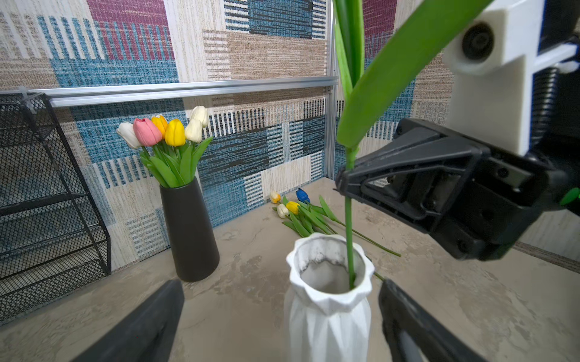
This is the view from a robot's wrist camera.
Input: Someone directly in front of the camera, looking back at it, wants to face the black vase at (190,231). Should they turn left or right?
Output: Right
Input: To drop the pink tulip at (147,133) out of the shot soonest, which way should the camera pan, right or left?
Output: Right
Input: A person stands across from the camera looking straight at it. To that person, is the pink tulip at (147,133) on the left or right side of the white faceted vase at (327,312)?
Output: Right
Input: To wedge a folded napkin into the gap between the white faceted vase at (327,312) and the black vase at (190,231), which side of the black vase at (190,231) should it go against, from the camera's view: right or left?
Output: Right
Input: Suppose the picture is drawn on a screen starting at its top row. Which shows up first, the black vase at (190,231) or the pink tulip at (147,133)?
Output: The pink tulip
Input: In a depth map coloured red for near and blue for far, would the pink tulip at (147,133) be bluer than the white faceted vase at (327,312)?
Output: Yes
